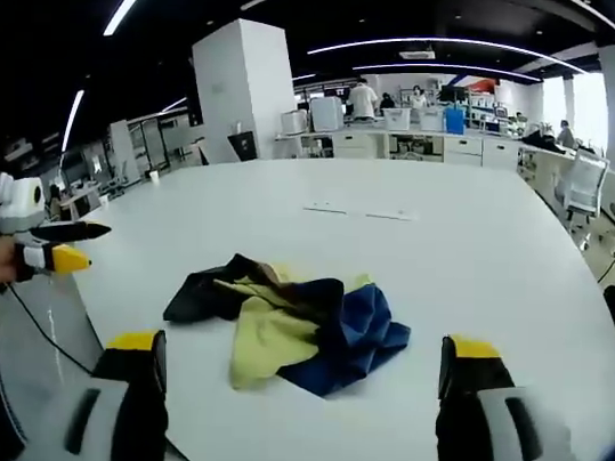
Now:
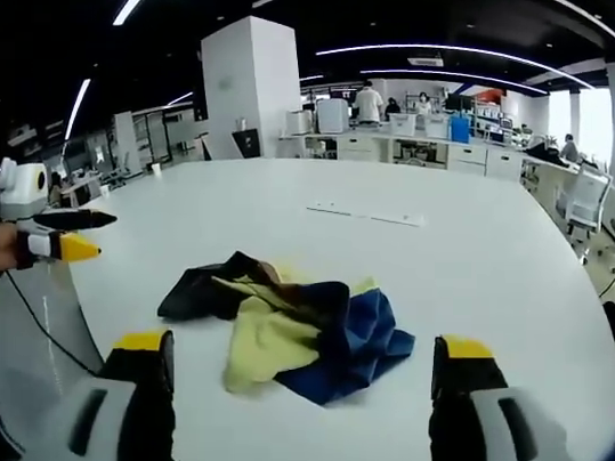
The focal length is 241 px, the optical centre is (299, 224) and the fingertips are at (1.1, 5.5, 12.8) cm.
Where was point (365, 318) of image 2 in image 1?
[361, 313]
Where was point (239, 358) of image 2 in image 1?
[242, 356]
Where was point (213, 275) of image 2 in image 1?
[215, 278]
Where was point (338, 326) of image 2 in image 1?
[334, 321]
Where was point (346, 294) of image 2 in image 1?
[341, 290]
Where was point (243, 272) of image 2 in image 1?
[244, 273]
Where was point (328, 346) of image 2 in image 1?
[326, 340]
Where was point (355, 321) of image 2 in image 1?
[351, 316]
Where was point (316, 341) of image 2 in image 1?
[315, 336]
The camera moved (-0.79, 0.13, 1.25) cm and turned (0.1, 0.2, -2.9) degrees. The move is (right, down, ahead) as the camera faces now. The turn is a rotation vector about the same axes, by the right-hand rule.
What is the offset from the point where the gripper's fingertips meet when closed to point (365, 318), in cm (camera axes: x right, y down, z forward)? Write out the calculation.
In image 1: (361, 313)
Lens distortion: small
Without the rotation = (361, 313) rotated by (-0.1, -0.2, 2.9) degrees = (356, 316)
Shift in x = 356 - 365 = -9 px, too small to triangulate
Depth ≈ 25.2 cm
Right of the camera ≈ 7.5 cm
Down from the camera ≈ 10.7 cm
Offset = (right, down, depth) - fingertips = (7.5, 10.7, 25.2) - (1.1, 5.5, 12.8) = (6.4, 5.2, 12.4) cm
Between the fingers? no
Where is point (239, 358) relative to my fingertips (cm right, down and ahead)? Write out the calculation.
In image 1: (242, 356)
Lens distortion: too large to triangulate
Depth ≈ 21.8 cm
Right of the camera ≈ -6.3 cm
Down from the camera ≈ 14.0 cm
Offset = (right, down, depth) - fingertips = (-6.3, 14.0, 21.8) - (1.1, 5.5, 12.8) = (-7.4, 8.5, 9.0) cm
Between the fingers? no
